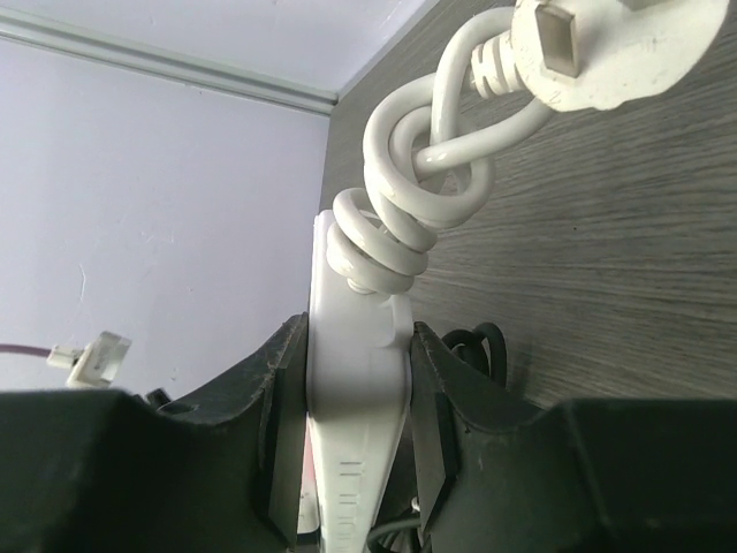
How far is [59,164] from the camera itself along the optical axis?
0.577m

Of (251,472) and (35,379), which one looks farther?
(35,379)

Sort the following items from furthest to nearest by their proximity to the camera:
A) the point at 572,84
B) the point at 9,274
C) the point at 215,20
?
the point at 9,274, the point at 215,20, the point at 572,84

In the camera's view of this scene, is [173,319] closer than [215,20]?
No

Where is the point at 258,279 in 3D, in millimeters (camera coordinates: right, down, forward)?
(-166, 5, 672)

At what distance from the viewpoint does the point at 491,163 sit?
0.379ft

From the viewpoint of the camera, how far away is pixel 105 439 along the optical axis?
1.44 inches

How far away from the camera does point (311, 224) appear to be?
692 mm

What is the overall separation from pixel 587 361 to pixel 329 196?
1.466 feet

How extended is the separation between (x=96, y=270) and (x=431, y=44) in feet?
1.692

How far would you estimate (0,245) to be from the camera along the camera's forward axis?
1.850ft

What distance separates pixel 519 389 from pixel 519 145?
12.4 cm

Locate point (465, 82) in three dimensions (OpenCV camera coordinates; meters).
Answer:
(0.023, -0.047, 0.109)

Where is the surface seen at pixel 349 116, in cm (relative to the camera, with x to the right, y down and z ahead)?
(-2.5, -18.9, 53.6)

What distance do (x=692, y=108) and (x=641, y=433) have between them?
0.162 meters

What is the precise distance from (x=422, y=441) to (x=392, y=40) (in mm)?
426

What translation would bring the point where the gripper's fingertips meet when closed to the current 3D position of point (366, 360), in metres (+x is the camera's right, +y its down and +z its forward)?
(0.002, 0.005, -0.024)

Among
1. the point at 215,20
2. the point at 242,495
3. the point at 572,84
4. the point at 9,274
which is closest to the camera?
the point at 242,495

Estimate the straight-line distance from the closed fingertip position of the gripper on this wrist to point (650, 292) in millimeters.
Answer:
102

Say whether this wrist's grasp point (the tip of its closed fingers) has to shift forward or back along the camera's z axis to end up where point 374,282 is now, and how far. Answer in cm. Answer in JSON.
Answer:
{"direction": "back", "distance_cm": 2.2}

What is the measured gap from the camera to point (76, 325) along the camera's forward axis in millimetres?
598

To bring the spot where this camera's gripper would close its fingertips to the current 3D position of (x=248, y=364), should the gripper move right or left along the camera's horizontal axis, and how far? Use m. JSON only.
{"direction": "left", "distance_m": 0.024}

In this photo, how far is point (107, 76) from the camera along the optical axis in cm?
58.7

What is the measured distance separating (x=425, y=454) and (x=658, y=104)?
0.150m

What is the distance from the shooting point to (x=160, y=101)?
2.001 ft

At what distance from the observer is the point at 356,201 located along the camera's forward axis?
0.131 meters

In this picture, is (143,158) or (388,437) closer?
(388,437)
